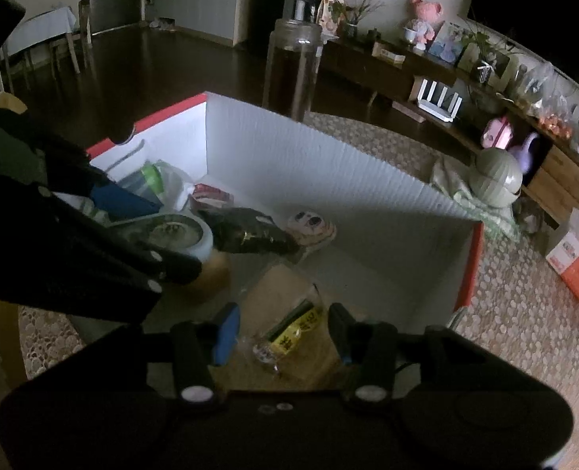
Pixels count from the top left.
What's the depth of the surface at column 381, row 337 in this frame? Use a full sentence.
Looking through the camera, the surface at column 381, row 337 is about 0.083 m away.
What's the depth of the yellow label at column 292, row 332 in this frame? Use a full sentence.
Looking through the camera, the yellow label at column 292, row 332 is about 0.149 m away.
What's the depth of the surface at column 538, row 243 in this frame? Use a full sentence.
Looking through the camera, the surface at column 538, row 243 is about 0.357 m away.
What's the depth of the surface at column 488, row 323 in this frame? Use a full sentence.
Looking through the camera, the surface at column 488, row 323 is about 0.252 m away.
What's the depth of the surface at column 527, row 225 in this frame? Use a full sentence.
Looking through the camera, the surface at column 527, row 225 is about 0.361 m away.
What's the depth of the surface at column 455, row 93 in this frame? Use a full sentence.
Looking through the camera, the surface at column 455, row 93 is about 1.397 m away.
